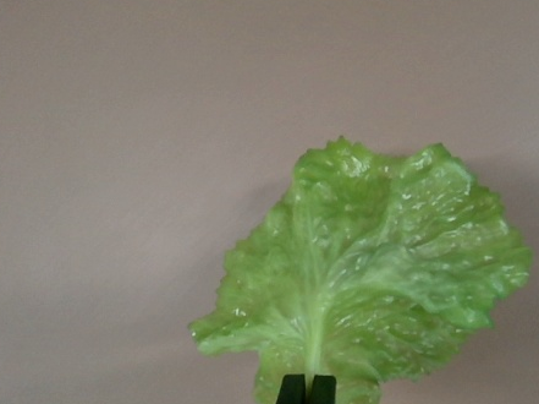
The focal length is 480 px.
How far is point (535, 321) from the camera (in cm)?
27.8
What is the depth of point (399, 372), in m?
0.180
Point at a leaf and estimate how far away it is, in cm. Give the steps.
Position in the image: (364, 274)
Endpoints: (254, 396), (463, 166)
Apparent size = √((463 − 254)² + (396 − 166)²) = 311 px
Real size ≈ 12.3 cm
Distance from the camera = focal length × real size ÷ apparent size = 480 × 12.3 ÷ 311 = 19.0 cm
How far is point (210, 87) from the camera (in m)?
0.282
